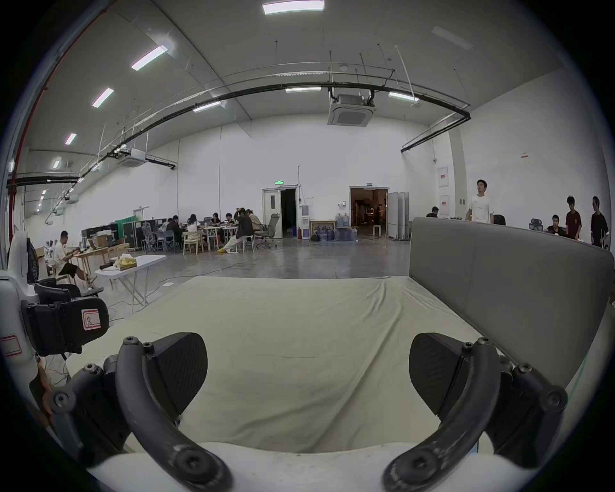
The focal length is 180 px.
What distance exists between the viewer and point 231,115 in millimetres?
4909

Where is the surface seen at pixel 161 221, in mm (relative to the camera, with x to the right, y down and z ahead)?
(-7106, -1204, 6977)

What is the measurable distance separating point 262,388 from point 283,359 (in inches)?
6.31

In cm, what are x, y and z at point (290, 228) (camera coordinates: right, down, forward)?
(-74.5, -75.4, 786.8)

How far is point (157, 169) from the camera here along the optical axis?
274.85 inches

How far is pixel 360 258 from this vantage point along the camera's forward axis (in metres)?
4.332

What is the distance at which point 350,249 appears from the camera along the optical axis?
534.3 centimetres

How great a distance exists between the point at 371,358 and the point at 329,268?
9.819 feet

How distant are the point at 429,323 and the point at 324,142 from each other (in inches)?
298.84

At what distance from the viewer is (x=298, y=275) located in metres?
3.215

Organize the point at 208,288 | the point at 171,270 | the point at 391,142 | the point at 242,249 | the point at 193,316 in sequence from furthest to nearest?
the point at 391,142, the point at 242,249, the point at 171,270, the point at 208,288, the point at 193,316

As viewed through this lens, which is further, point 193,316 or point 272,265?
point 272,265

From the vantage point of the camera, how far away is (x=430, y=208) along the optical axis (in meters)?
6.978

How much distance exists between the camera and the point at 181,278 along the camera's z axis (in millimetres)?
2827

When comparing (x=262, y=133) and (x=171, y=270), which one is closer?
(x=171, y=270)

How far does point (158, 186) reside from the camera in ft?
23.444

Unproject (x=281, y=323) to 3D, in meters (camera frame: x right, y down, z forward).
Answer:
(-0.135, 0.396, 0.872)

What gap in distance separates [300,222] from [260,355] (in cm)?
665.5

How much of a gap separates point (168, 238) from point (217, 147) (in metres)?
4.632

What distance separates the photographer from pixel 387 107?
545.9 centimetres

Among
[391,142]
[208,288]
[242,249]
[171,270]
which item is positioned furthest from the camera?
[391,142]

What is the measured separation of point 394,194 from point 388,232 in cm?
162.6

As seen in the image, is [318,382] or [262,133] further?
[262,133]
